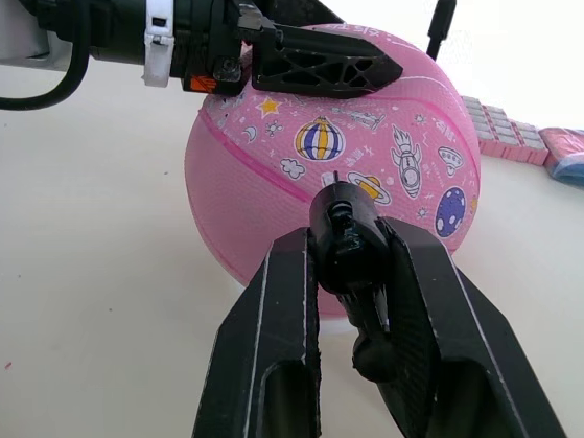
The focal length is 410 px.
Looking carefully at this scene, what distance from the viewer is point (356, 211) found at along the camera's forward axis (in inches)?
3.61

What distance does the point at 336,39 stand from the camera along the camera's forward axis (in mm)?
166

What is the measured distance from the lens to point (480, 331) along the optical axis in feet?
0.20

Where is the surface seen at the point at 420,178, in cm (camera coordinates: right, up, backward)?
(5.6, 1.8, -17.5)

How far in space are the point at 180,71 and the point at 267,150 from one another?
0.06 metres

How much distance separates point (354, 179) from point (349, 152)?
12 mm

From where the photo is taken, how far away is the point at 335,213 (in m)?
0.09

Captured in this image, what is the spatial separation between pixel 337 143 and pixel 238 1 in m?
0.07

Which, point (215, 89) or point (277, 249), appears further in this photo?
point (215, 89)

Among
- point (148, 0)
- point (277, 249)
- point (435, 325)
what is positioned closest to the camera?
point (435, 325)

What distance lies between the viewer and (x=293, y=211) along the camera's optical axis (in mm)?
171

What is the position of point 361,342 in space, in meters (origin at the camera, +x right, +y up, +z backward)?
(0.016, -0.027, -0.090)

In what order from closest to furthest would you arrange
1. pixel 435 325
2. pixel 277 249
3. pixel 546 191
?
pixel 435 325 < pixel 277 249 < pixel 546 191

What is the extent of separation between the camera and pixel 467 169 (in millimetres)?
190

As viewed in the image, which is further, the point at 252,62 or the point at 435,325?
the point at 252,62

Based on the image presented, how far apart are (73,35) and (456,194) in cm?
17.5

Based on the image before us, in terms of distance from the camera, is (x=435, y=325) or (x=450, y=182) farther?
(x=450, y=182)

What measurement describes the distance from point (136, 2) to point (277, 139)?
78mm

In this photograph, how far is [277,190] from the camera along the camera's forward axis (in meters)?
0.17

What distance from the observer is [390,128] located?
0.17 m

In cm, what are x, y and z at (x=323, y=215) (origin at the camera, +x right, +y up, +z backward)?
(0.7, 0.1, -9.4)

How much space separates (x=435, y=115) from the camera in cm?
18.4
